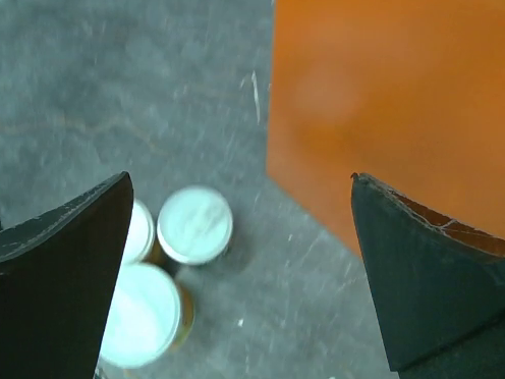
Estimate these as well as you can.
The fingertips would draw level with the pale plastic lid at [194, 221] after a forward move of 0.088 m.
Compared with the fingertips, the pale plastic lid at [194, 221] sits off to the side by 0.043 m to the left.
